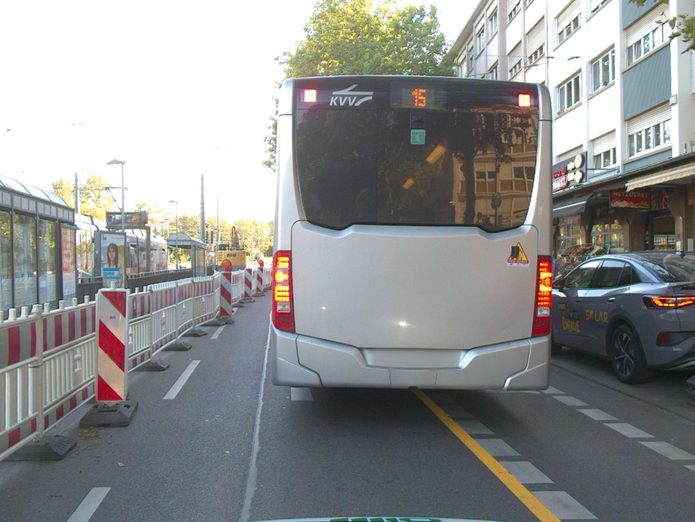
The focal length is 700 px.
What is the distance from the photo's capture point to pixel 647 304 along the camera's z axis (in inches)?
335

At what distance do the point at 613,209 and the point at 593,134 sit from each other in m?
3.33

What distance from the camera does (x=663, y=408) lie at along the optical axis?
24.8 feet

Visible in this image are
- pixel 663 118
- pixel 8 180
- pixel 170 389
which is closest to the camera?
pixel 170 389

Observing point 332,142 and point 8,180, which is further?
point 8,180

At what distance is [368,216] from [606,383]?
187 inches

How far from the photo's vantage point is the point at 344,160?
6.08 m

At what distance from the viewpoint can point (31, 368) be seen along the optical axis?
526cm

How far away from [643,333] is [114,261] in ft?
57.6

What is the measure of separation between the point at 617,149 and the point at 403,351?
19.3 meters

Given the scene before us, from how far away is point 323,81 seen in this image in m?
6.06

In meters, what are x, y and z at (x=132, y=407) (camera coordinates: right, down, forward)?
(-2.09, 1.36, 6.83)

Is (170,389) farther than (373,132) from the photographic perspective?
Yes

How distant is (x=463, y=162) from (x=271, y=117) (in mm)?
42364

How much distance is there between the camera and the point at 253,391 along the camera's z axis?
26.4 feet

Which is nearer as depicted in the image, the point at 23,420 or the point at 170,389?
the point at 23,420

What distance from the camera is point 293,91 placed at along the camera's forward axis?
6063 mm

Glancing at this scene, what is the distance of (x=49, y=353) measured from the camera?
18.4 ft

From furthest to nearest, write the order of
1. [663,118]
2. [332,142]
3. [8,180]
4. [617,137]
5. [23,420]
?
[617,137]
[663,118]
[8,180]
[332,142]
[23,420]

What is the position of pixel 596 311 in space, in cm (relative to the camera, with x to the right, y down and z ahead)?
(347, 66, 977)

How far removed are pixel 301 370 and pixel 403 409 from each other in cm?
141

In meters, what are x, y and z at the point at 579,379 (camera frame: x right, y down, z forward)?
(3.07, 1.49, 9.29)

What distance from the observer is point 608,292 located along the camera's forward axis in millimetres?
9512
